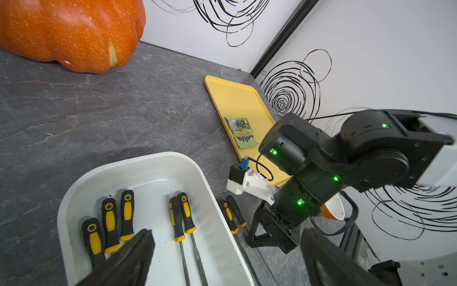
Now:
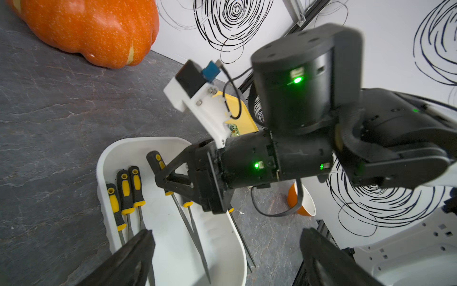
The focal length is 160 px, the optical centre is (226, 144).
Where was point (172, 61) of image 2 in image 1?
[172, 53]
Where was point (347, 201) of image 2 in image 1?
[383, 198]
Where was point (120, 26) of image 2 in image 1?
[90, 21]
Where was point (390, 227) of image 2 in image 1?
[443, 232]
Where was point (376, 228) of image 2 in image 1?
[423, 231]
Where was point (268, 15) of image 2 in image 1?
out of view
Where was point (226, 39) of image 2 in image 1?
[231, 18]
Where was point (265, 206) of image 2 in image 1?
hidden
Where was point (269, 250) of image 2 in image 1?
[288, 266]
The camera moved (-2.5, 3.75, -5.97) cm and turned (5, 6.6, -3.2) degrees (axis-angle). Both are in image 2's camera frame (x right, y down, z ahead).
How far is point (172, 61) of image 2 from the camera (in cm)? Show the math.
Match in image 1: (172, 53)
Lens distortion: small, but non-square pixels can throw off triangulation
Depth: about 55.3 cm
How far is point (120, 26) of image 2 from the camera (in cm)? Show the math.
Match in image 1: (90, 21)
Lens distortion: small, but non-square pixels can throw off triangulation
Depth: about 27.5 cm
